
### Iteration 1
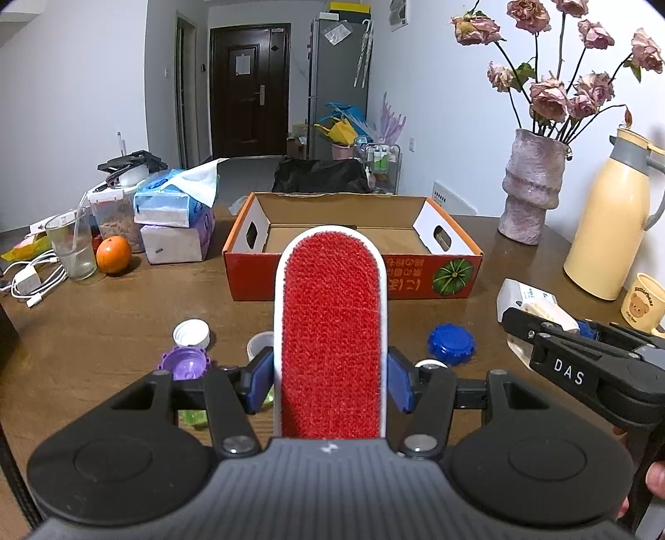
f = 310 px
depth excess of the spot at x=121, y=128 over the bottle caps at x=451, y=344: 1681 millimetres.
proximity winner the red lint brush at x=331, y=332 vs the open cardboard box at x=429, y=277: The red lint brush.
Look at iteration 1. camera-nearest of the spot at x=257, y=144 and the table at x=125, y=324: The table at x=125, y=324.

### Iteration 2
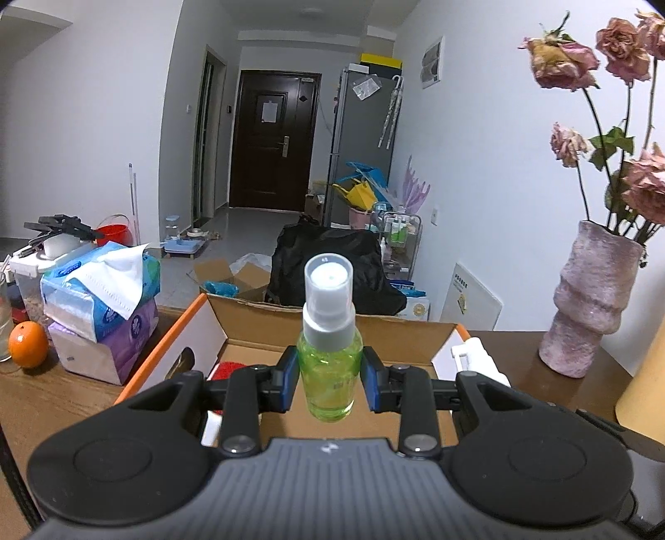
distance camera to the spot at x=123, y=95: 1836 millimetres.
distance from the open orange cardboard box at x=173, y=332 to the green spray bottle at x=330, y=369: 223 millimetres.
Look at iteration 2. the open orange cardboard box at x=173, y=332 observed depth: 282 millimetres.
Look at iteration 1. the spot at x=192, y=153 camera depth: 3455 millimetres.

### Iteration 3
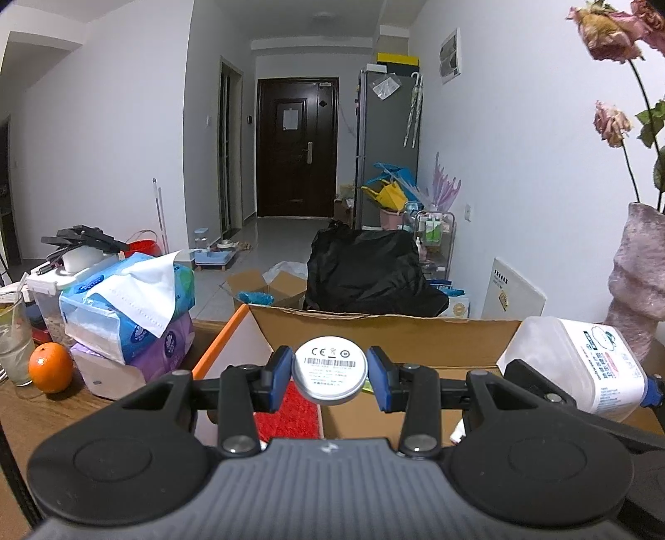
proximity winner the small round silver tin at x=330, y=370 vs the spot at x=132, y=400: The spot at x=132, y=400.

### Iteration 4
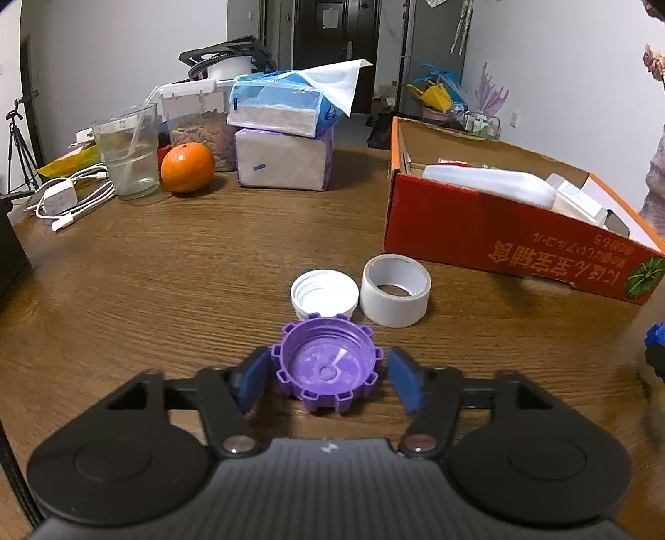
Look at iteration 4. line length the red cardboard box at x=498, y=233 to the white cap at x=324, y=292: 141 millimetres.
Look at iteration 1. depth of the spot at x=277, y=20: 3258 millimetres.
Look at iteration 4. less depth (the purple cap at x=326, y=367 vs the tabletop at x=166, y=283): The purple cap.
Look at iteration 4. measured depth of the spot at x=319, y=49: 3525 millimetres.
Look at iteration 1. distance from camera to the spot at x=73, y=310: 341 millimetres.
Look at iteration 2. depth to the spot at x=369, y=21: 2588 millimetres.
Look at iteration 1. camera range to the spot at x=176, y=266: 450 millimetres.
